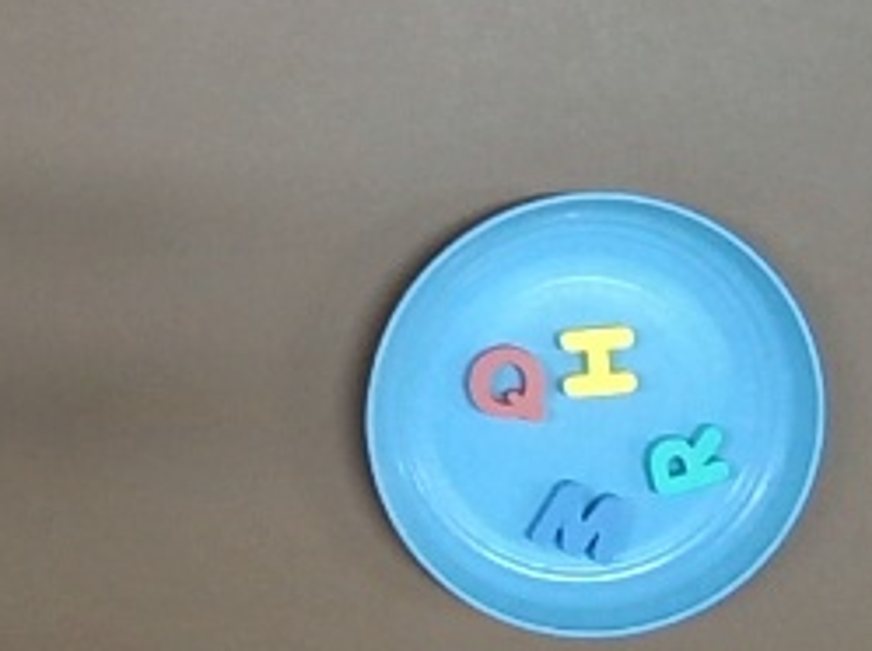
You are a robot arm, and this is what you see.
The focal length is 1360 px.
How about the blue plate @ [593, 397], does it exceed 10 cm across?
yes
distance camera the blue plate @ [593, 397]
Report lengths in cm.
60.1 cm
